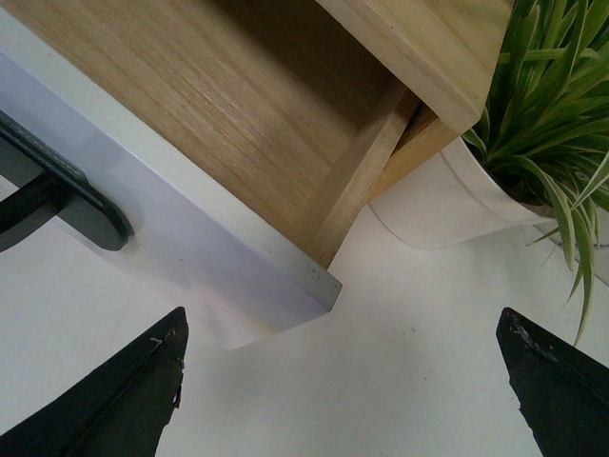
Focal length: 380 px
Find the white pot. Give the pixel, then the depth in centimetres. x=447, y=204, 32.0 centimetres
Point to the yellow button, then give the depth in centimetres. This image doesn't seem to have a yellow button in it.
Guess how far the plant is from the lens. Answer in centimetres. Roughly 27.5 centimetres.
